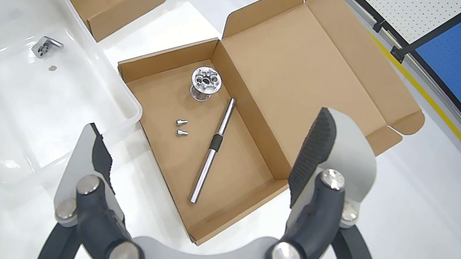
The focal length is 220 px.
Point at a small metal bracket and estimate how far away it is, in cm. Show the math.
Position in the image: (45, 46)
Endpoints: (33, 52), (55, 40)
Size in pixels = sqrt((55 - 33)^2 + (52 - 40)^2) = 25 px
Actual size: about 4.4 cm
Distance from the camera = focal length * actual size / size in pixels = 220 * 4.4 / 25 = 38.7 cm
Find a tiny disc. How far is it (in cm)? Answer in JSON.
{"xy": [52, 67], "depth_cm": 39.8}
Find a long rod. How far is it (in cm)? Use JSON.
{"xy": [212, 156], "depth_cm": 40.4}
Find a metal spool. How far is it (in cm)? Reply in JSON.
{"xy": [203, 84], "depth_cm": 41.5}
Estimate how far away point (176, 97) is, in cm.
43.9
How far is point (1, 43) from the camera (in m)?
0.384
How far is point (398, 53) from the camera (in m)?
1.705
